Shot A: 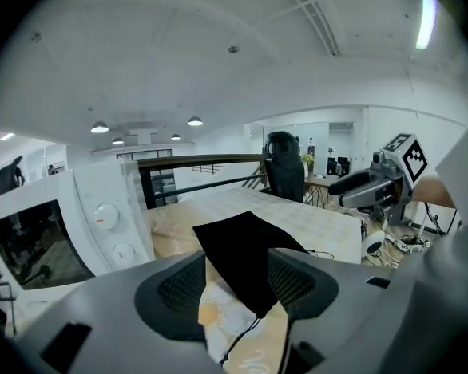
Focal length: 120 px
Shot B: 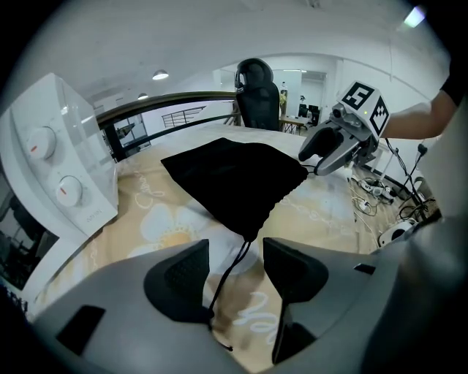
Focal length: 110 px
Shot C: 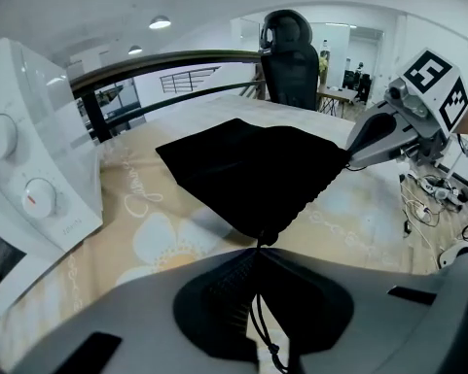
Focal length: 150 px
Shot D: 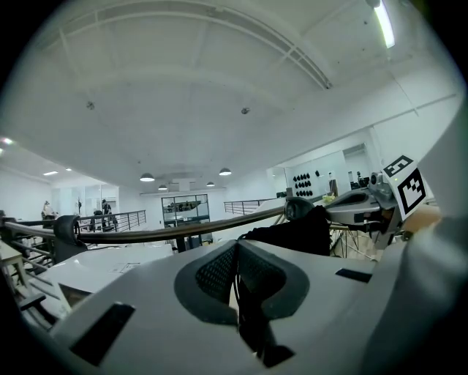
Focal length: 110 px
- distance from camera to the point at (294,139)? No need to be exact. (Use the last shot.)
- Approximately 9 ft.
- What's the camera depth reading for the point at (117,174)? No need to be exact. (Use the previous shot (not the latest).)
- Close to 1 ft.
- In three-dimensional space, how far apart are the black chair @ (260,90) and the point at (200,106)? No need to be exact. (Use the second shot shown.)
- My estimate is 14 ft.
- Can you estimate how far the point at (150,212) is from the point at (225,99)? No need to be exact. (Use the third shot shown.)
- About 2 ft, straight-line.
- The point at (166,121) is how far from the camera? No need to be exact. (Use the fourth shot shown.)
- About 8 ft.
